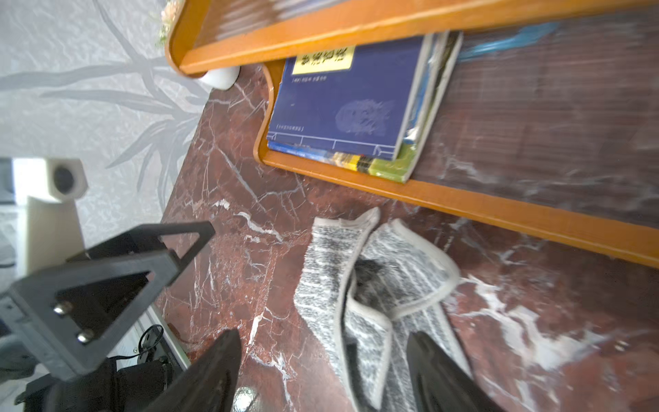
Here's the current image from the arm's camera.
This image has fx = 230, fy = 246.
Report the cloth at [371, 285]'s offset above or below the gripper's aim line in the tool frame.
down: 73 mm
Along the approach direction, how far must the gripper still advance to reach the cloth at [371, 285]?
about 104 mm
